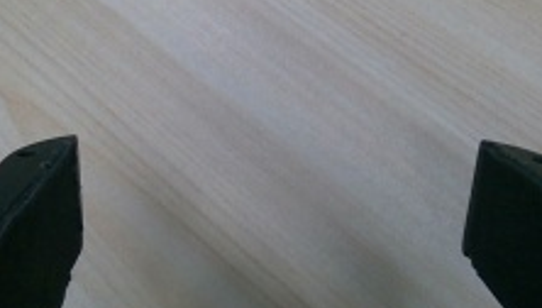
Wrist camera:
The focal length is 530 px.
Query: dist pixel (264,81) to pixel (228,35) (centimeters)? Roughly is fine. Use a full sentence.
Result: The distance of pixel (264,81) from pixel (228,35) is about 2 centimetres.
Query: Pixel (452,138) is how far from the camera (centimeters)? Roughly is fine. Use a full sentence.
Result: Seen from the camera, pixel (452,138) lies at a depth of 14 centimetres.
Query: Find the depth of pixel (299,260). I need it in centimeters. Roughly is fine. Use a full sentence.
Result: In camera coordinates, pixel (299,260) has a depth of 13 centimetres.
Query: Depth to pixel (228,35), please. I need it in centimeters. Roughly is fine. Use a full sentence.
Result: The scene depth at pixel (228,35) is 15 centimetres.
